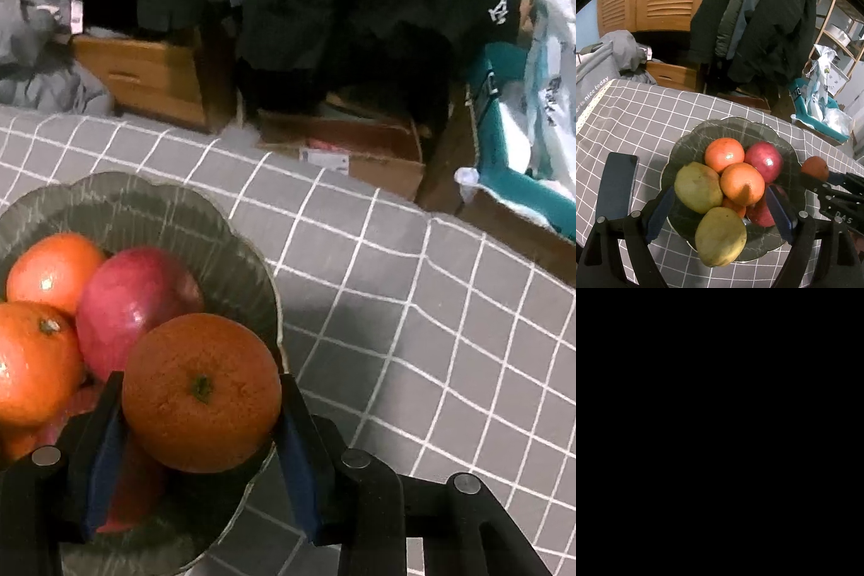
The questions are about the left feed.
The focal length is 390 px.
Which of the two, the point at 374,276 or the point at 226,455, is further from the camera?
the point at 374,276

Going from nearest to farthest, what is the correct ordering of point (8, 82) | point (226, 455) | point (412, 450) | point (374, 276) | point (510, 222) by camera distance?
1. point (226, 455)
2. point (412, 450)
3. point (374, 276)
4. point (510, 222)
5. point (8, 82)

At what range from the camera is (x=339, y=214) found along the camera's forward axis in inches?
9.49

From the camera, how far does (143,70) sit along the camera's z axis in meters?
0.651

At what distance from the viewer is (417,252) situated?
0.227m

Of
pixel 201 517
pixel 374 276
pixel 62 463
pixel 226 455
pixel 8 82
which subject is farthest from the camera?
pixel 8 82

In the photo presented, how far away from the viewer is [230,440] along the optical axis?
0.087 metres

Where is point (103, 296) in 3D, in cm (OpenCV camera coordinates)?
(-8.1, 0.4, 15.8)

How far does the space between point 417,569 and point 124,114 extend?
3.153 ft

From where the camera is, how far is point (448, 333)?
21.3 cm

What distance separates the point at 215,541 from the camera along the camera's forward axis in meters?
0.127

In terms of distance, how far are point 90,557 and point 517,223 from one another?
0.458 m

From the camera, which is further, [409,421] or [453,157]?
[453,157]

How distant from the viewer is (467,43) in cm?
36.7

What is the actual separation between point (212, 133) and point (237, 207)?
23.49 inches

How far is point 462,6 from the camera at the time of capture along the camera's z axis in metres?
0.324

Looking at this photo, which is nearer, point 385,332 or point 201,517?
point 201,517

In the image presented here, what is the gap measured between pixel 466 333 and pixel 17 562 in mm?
232

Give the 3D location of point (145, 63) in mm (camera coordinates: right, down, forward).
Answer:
(-256, -444, 633)

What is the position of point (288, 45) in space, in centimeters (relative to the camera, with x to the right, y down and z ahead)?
(1.5, -27.2, 38.1)

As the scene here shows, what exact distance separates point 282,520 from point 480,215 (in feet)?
1.155

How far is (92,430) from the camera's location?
79 mm

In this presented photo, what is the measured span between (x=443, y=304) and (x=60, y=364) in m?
0.206
